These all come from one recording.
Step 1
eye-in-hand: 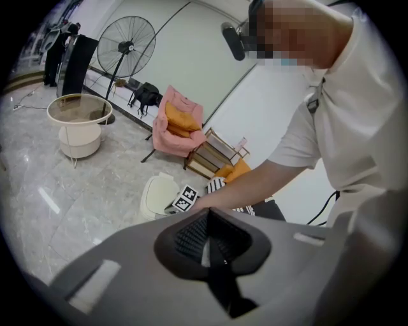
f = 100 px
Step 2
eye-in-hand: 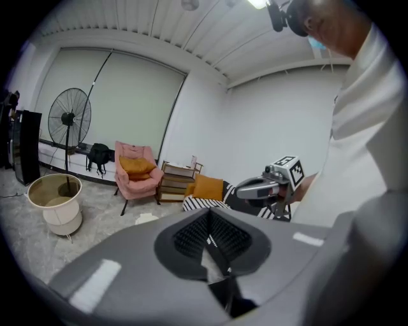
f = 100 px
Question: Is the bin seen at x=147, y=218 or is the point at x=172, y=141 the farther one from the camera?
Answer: The point at x=172, y=141

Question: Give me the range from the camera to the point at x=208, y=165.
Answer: Approximately 7.1 feet

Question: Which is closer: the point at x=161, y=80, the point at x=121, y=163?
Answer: The point at x=121, y=163

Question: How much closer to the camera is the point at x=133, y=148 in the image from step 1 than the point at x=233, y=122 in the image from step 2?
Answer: 2.5 feet

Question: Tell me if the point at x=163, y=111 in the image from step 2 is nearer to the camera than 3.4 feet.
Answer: Nope

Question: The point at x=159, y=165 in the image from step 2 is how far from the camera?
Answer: Approximately 6.0 feet

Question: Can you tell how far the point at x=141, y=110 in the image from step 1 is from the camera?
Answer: Approximately 4.5 feet

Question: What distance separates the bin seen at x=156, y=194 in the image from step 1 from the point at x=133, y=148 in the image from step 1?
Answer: Approximately 3.2 feet

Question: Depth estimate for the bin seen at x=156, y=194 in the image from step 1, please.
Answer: Approximately 1.7 feet

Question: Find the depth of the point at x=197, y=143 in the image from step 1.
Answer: Approximately 3.9 feet

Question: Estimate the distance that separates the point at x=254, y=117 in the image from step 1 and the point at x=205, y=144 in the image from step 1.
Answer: Approximately 3.1 feet

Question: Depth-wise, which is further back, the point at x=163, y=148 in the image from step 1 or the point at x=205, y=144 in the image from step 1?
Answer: The point at x=205, y=144 in the image from step 1

